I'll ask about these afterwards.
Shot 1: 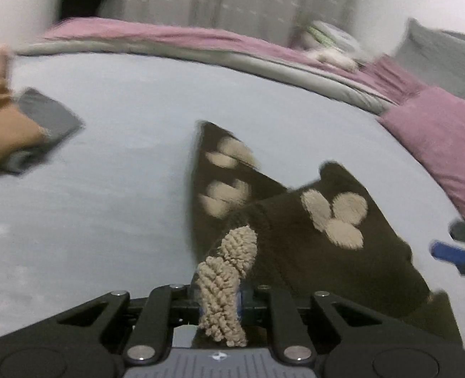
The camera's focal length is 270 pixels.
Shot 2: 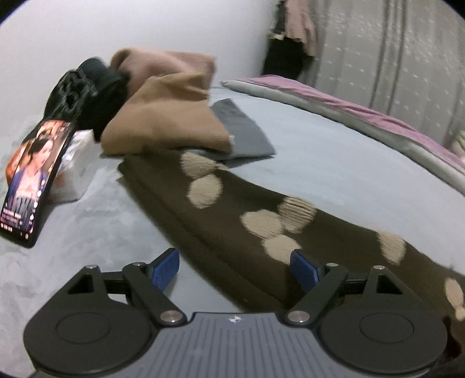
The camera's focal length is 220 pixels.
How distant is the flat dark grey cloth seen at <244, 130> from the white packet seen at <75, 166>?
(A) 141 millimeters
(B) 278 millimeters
B
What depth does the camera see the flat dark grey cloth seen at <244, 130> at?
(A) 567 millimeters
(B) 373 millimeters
B
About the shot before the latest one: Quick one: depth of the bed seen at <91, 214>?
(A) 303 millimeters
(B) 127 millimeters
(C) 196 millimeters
A
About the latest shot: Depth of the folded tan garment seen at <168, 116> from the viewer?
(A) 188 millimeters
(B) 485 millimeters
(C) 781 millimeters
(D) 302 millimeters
D
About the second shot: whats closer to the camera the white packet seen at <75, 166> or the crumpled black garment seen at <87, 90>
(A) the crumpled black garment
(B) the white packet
B
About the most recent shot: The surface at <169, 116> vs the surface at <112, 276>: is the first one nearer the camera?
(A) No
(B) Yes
A
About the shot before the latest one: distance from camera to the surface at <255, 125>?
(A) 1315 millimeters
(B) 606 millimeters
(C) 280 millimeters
B
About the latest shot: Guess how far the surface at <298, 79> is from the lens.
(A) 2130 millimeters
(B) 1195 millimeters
A
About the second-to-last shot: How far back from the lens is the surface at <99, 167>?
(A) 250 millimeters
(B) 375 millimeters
B
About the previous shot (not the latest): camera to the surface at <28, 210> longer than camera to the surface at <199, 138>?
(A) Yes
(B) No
B
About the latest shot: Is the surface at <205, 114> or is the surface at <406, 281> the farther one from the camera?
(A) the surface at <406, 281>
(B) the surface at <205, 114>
B
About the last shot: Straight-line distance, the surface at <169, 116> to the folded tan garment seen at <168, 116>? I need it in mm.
3 millimeters
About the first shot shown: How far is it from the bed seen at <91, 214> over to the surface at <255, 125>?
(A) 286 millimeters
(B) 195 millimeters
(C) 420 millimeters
C
